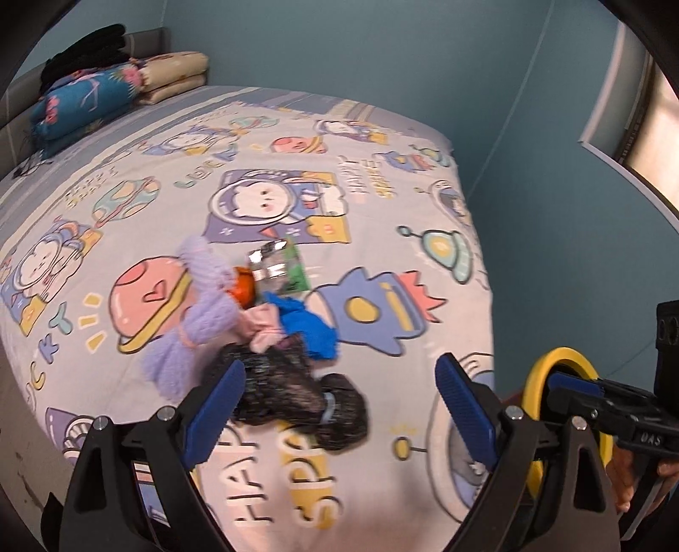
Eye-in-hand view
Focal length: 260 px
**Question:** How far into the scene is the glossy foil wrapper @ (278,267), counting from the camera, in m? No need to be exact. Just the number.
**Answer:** 0.30

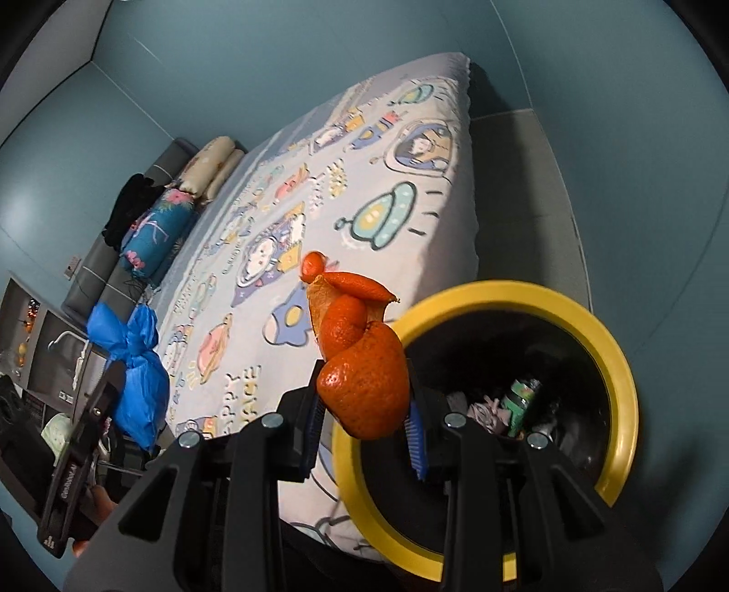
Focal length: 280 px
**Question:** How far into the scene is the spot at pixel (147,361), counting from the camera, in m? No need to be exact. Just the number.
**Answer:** 0.13

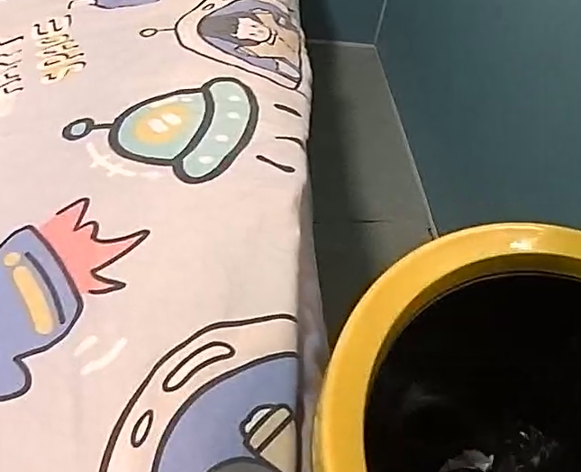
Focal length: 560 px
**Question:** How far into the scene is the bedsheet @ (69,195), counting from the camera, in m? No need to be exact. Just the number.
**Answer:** 0.40

